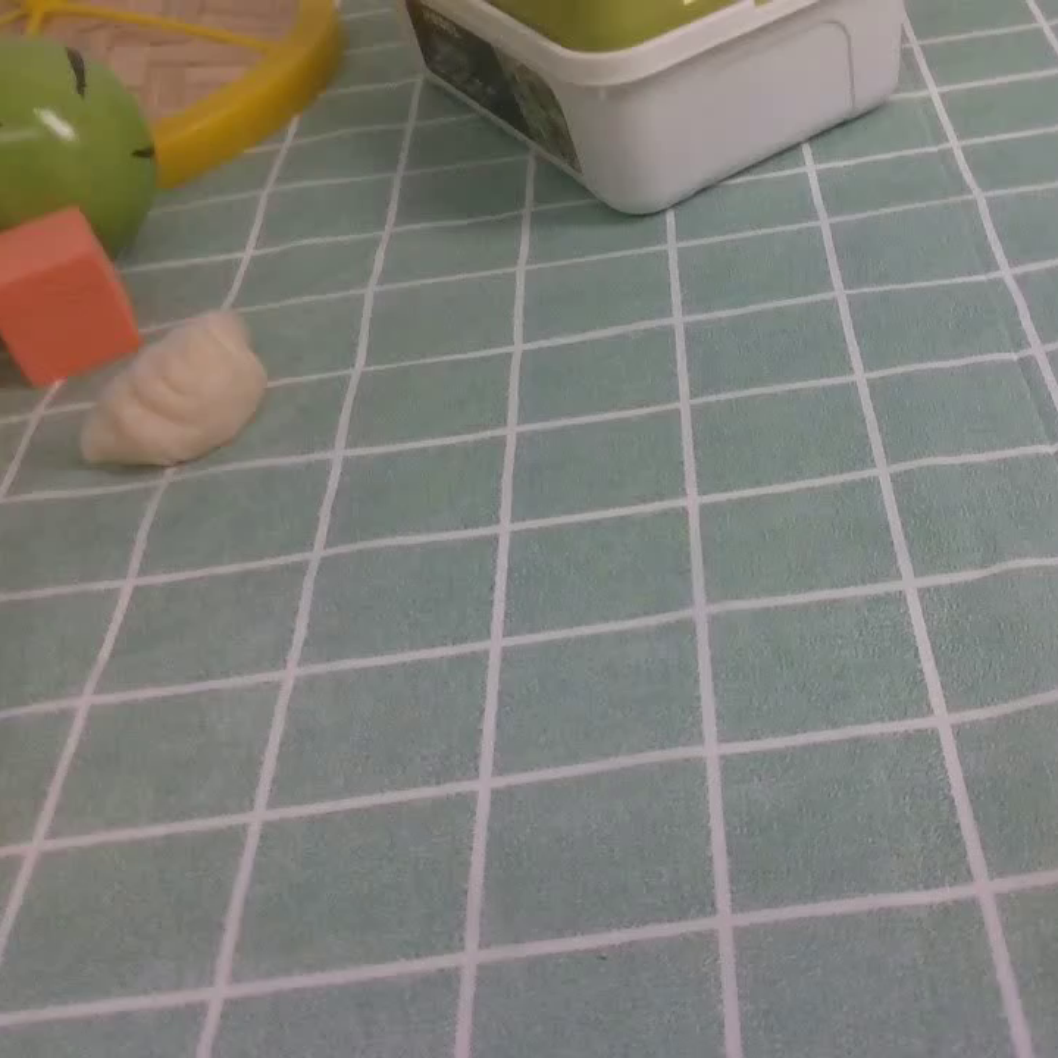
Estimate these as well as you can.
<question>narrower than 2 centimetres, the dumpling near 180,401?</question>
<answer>No</answer>
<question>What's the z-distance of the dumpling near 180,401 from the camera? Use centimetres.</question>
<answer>It's about 37.3 centimetres away.</answer>
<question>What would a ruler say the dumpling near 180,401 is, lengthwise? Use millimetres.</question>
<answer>56 millimetres.</answer>
